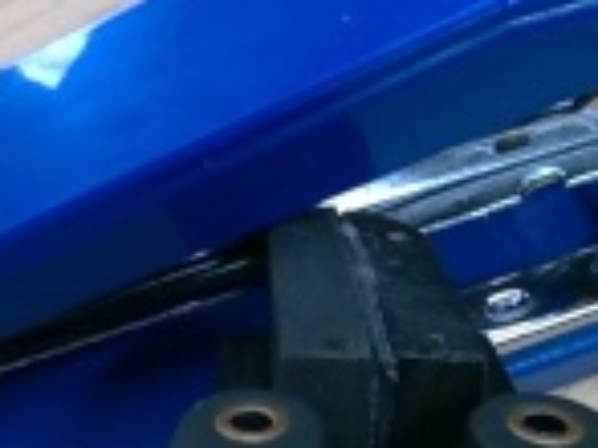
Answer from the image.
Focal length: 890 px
(1) Need depth of pixel (71, 67) from the camera. (in inches) Number only.
Solution: 3.7
(2) How far is pixel (473, 234) beyond pixel (473, 401) as seen from the camera (inches)? Number only.
Solution: 2.2
(3) Taking pixel (416, 54) as the closer one, how much farther is pixel (539, 140) (inches)? Number only.
Solution: 1.4
(4) Estimate the distance between the camera and pixel (217, 401). (in inches) Number only.
Solution: 2.5
(5) What is the true 3D distance from pixel (14, 291) to pixel (71, 67) (inches)? Number only.
Solution: 1.0
(6) How far from the camera would you say pixel (14, 291) is (inches)? Number only.
Solution: 3.4
(7) Measure the straight-line distance from pixel (473, 401) to pixel (416, 54). (in inches) Number only.
Solution: 1.4
